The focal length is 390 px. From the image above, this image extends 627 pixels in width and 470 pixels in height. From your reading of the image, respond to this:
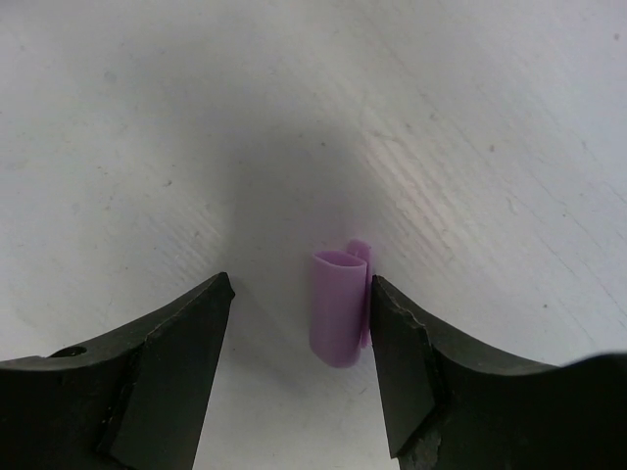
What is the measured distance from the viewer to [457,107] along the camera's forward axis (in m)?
0.14

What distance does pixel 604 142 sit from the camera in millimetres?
140

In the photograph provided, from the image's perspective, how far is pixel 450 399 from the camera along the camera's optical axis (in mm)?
64

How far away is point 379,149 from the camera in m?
0.14

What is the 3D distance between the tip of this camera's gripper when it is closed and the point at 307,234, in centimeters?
2.0

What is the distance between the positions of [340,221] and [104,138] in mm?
91

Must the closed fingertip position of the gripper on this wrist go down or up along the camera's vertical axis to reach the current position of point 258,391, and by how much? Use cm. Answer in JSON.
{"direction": "down", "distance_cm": 4.7}

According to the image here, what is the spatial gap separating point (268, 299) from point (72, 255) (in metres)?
0.08

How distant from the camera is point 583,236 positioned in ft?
0.48

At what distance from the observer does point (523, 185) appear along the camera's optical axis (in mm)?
143

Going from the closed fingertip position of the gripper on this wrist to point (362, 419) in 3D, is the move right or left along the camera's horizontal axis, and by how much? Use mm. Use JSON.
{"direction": "right", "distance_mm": 27}

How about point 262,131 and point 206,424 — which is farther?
point 206,424

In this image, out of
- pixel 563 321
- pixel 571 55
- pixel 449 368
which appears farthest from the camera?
pixel 563 321

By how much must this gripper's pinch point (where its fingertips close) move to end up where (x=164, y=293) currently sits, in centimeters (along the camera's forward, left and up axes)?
(0.2, 5.3, -0.4)

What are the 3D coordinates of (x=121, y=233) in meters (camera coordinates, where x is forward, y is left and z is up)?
(0.146, 0.073, 0.003)

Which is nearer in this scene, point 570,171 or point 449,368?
point 449,368

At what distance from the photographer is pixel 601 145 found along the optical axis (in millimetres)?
140

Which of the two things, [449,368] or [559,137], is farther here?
[559,137]

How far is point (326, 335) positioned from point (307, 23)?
112 millimetres

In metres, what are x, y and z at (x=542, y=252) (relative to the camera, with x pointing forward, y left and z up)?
(0.148, -0.089, -0.004)

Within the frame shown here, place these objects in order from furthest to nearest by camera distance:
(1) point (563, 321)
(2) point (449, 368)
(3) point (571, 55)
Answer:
(1) point (563, 321) > (3) point (571, 55) > (2) point (449, 368)

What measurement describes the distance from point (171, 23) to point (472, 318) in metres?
0.16

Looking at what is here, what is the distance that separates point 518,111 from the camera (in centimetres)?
13.7

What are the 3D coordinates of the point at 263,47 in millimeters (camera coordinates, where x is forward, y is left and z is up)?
(132, 18, 67)

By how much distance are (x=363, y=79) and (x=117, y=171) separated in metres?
0.10

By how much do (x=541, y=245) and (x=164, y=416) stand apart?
142 mm

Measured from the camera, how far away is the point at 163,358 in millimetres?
86
